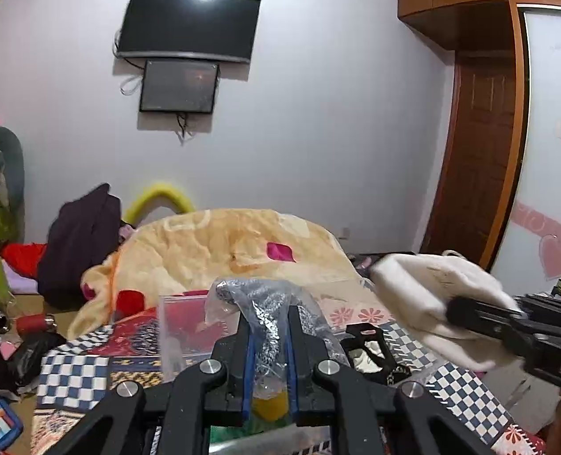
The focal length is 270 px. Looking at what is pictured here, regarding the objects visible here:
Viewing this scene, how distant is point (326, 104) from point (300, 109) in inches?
7.51

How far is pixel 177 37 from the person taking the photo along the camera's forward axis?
3.566 ft

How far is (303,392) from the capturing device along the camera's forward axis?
6.8 cm

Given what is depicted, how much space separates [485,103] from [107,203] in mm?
2512

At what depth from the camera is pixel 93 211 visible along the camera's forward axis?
72.1 cm

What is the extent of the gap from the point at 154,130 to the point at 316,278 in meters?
1.175

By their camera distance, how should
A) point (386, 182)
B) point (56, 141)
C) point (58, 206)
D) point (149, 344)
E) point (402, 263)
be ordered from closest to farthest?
point (402, 263)
point (149, 344)
point (56, 141)
point (58, 206)
point (386, 182)

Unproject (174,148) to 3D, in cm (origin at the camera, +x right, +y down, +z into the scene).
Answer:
(-57.6, -44.4, 137.5)

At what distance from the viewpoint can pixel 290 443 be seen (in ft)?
0.508

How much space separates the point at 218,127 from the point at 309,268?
103.7 cm

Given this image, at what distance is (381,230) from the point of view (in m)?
2.141

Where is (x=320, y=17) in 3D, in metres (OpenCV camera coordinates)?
(0.266, -1.359, 1.349)

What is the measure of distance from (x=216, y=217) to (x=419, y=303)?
747 millimetres

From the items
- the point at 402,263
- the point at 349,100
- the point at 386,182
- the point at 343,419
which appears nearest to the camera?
the point at 343,419

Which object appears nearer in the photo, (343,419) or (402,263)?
(343,419)

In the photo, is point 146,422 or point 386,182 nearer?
point 146,422

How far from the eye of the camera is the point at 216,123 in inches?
55.49

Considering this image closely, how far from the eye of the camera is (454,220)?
76.08 inches

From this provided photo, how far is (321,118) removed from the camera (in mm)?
1611

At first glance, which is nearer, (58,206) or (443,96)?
(58,206)

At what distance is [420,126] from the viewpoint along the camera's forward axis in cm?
191.5

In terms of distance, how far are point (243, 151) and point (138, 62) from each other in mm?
814

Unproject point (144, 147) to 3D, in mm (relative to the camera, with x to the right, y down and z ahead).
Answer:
(-735, -449, 1307)
